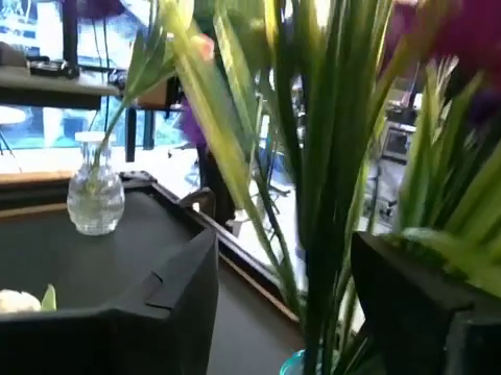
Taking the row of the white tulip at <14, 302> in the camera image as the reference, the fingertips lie above it.
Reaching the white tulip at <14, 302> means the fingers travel 9.5 inches to the left, 5.9 inches down and 6.1 inches forward.
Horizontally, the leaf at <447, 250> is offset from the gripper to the right.
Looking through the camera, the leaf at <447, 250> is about 3.6 inches away.
